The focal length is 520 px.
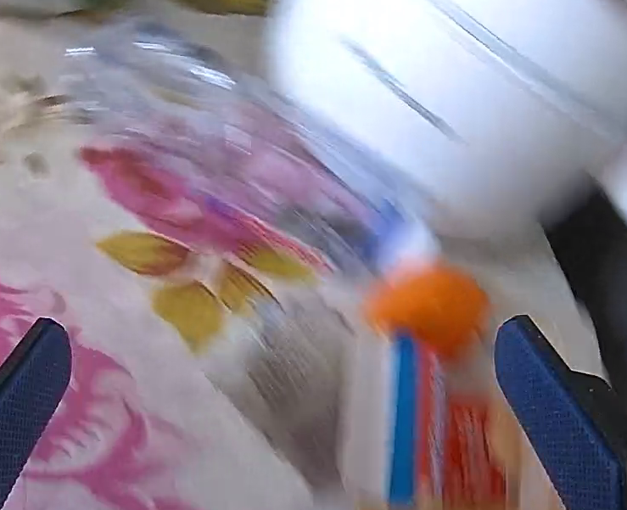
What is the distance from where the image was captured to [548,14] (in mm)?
171

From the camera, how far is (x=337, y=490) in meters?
0.191

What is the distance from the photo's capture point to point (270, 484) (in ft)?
0.598

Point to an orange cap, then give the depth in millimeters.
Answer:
[427,305], 202 millimeters

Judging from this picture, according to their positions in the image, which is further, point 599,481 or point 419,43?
point 419,43

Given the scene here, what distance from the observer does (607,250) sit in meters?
0.440

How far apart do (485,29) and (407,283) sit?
0.106 meters

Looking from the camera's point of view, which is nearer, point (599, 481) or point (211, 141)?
point (599, 481)

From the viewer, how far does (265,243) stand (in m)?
0.242

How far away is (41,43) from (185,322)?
17.3 cm

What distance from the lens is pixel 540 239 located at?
350mm

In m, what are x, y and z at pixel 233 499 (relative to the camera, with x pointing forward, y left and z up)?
(0.173, 0.027, -0.089)

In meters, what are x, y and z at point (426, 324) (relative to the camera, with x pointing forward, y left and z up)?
(0.200, -0.044, -0.028)

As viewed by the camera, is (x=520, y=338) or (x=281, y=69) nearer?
(x=520, y=338)

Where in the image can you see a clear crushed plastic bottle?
[202, 126]

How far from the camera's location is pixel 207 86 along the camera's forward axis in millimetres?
272

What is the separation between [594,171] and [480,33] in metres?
0.118

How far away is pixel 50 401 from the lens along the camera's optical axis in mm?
96

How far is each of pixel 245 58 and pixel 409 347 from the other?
0.690ft
